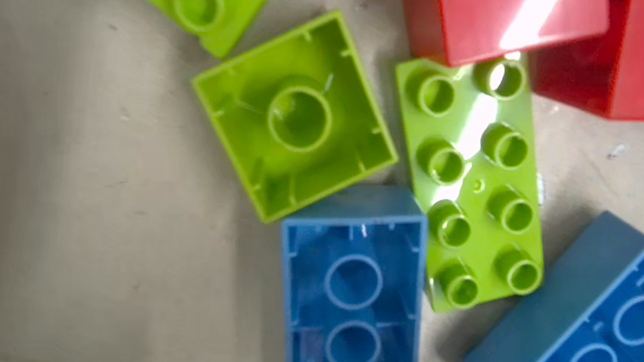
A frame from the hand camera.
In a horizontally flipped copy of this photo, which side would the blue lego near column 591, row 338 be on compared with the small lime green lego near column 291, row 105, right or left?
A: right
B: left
B
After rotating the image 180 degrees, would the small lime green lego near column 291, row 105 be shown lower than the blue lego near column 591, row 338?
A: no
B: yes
B
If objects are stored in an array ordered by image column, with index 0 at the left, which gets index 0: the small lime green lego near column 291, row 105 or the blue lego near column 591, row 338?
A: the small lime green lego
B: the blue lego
A
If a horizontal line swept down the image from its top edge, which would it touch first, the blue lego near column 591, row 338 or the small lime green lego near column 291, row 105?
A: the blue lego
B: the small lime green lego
B
